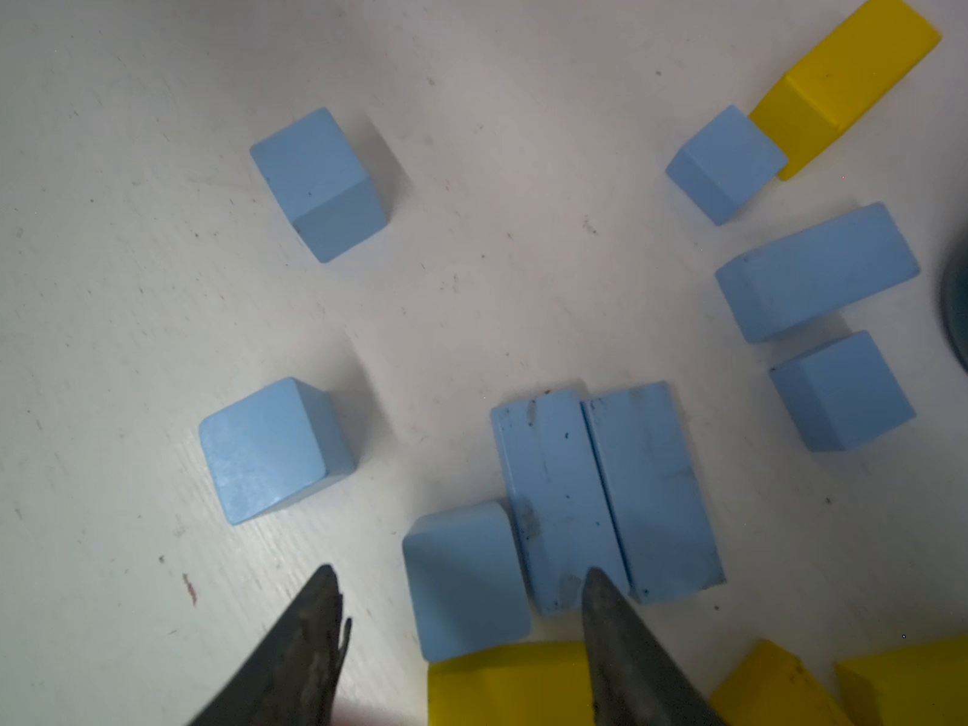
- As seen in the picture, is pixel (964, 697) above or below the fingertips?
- below
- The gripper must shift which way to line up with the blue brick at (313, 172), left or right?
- left
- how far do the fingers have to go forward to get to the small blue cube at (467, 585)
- about 0.013 m
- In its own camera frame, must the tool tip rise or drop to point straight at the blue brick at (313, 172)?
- up
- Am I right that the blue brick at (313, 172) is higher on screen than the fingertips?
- yes
